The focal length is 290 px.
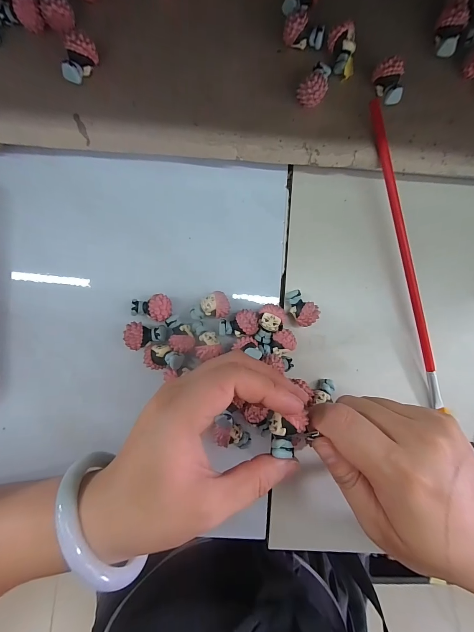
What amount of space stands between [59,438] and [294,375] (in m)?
0.185

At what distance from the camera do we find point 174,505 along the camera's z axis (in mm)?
124

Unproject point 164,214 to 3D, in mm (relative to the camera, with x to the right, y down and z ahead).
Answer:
(-56, -79, 221)

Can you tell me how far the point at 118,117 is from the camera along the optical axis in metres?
0.206

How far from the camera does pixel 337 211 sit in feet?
0.752

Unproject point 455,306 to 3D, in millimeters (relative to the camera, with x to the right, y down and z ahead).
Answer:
(187, -8, 244)

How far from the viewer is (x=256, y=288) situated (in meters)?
0.226

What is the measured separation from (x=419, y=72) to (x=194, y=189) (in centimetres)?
18.9

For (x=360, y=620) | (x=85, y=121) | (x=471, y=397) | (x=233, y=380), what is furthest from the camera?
(x=360, y=620)

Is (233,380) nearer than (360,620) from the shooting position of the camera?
Yes

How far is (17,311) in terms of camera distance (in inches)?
8.52

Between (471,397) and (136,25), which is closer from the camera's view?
(136,25)

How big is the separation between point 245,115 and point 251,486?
23.9cm

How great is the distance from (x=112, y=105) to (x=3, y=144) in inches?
3.32

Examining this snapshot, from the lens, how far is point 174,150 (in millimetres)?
209

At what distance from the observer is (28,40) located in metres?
0.201

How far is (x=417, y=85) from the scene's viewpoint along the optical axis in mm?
214

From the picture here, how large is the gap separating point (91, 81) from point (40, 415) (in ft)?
0.812

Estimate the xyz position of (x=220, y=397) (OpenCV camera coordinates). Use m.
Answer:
(-0.007, 0.037, 0.129)

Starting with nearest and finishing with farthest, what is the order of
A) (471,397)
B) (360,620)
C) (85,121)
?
1. (85,121)
2. (471,397)
3. (360,620)

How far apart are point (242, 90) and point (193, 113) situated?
0.041 metres

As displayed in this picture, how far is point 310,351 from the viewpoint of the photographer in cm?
22.4
